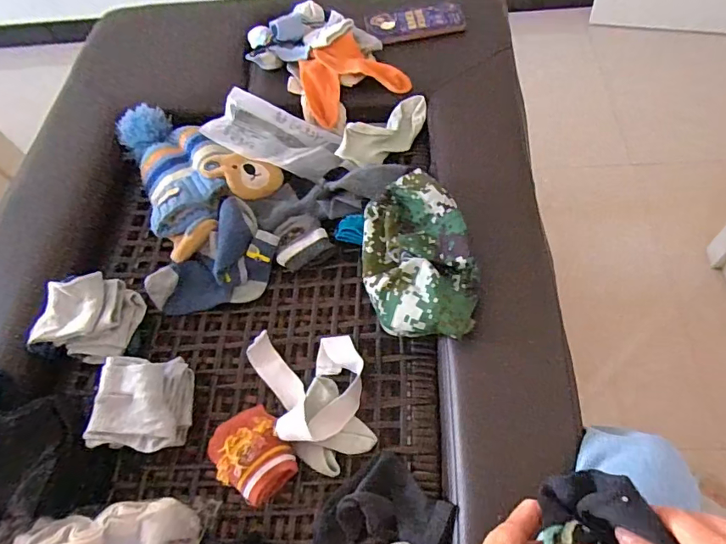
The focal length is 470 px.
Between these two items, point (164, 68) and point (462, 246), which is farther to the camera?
point (164, 68)

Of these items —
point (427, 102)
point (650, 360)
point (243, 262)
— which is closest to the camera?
point (243, 262)

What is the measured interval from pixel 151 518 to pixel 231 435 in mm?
104

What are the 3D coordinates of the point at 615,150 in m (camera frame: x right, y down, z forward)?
(0.752, -0.362, 1.345)

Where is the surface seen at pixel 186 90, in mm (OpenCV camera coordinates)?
(-349, -364, 986)

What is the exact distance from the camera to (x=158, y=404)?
54.2cm

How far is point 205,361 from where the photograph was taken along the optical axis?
649 mm

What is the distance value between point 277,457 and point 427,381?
0.188m

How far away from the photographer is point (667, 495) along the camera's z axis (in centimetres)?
39.3

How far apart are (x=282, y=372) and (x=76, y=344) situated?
0.826 feet

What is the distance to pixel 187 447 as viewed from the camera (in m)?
0.594

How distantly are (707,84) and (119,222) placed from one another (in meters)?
1.593

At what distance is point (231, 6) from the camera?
3.216 feet

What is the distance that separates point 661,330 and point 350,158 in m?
1.005

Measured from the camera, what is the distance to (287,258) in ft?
2.199

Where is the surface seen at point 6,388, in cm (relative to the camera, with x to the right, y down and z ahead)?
(-41.0, 13.5, 59.3)

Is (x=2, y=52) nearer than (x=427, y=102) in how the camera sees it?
No

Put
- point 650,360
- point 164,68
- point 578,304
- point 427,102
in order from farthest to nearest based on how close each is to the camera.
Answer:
point 578,304
point 650,360
point 164,68
point 427,102

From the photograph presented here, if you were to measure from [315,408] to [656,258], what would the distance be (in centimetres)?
108.6

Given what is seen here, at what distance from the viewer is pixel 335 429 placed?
54.0 centimetres

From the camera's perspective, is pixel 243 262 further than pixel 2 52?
No

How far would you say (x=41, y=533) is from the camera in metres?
0.495

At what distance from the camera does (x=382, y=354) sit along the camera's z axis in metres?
0.592
